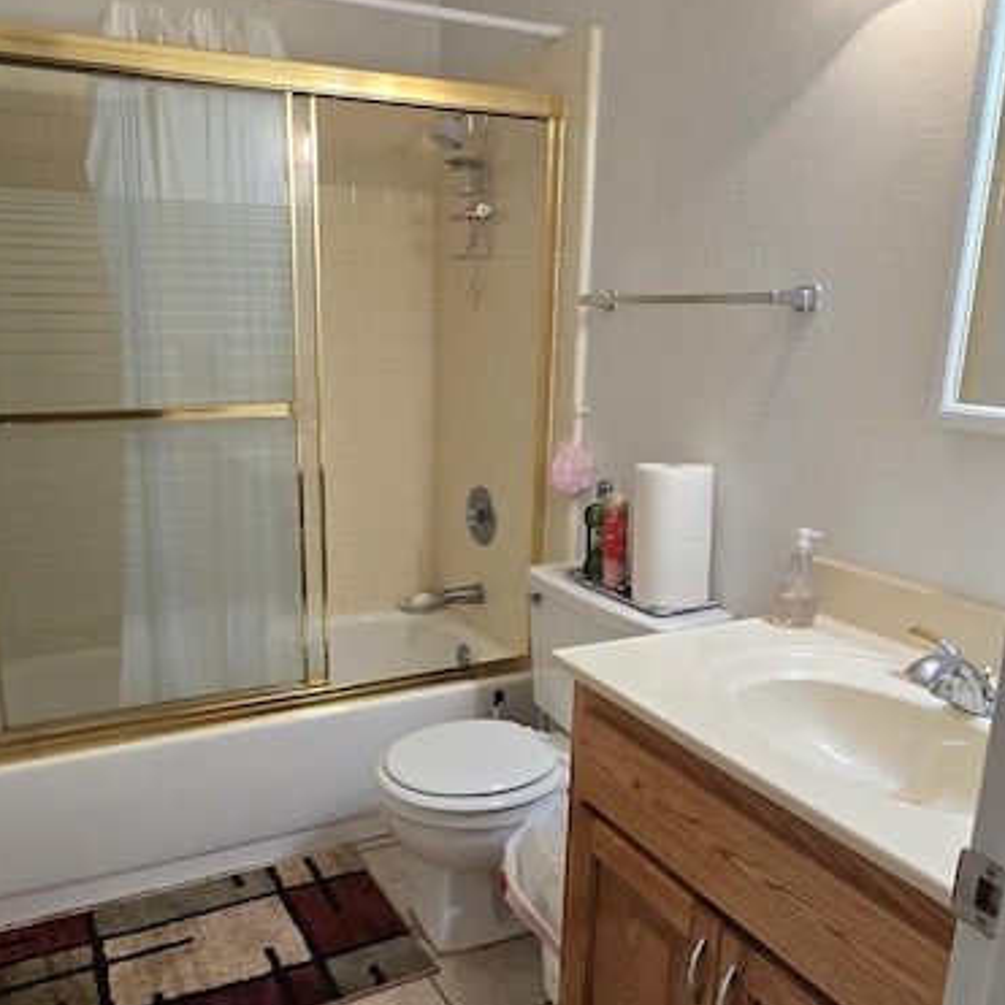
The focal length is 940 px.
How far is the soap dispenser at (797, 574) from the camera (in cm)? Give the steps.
Edge pixels: (815, 530), (789, 627)
Physical size ≈ 17.6 cm
Size in pixels = √((815 - 789)² + (627 - 530)²) = 100 px
Distance = focal length × physical size / size in pixels = 940 × 17.6 / 100 = 165.4 cm
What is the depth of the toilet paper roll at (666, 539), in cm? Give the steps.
Edge pixels: (673, 463), (669, 615)
Physical size ≈ 30.7 cm
Size in pixels = √((673 - 669)² + (615 - 463)²) = 152 px
Distance = focal length × physical size / size in pixels = 940 × 30.7 / 152 = 189.9 cm
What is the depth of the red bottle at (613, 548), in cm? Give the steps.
Edge pixels: (615, 492), (613, 591)
Physical size ≈ 22.3 cm
Size in pixels = √((615 - 613)² + (591 - 492)²) = 99 px
Distance = focal length × physical size / size in pixels = 940 × 22.3 / 99 = 211.7 cm
